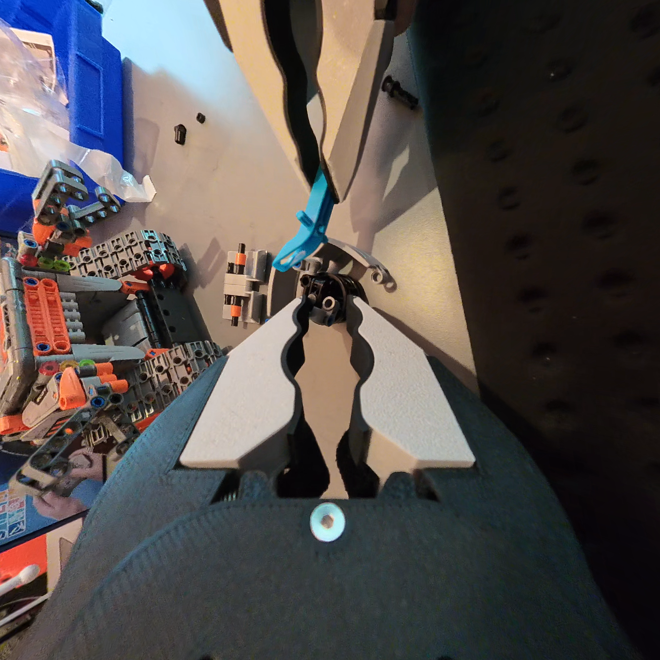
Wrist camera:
Prompt: Let me know the depth of the small black-and-grey assembly @ (323, 296).
A. 319 mm
B. 151 mm
Response: B.

Prompt: Which one's further back, the spot at (425, 359) or the spot at (11, 403)?
A. the spot at (425, 359)
B. the spot at (11, 403)
Response: B.

Prompt: Out of the spot at (265, 369) and the spot at (432, 202), which one is the farther away?
A. the spot at (432, 202)
B. the spot at (265, 369)
Response: A.

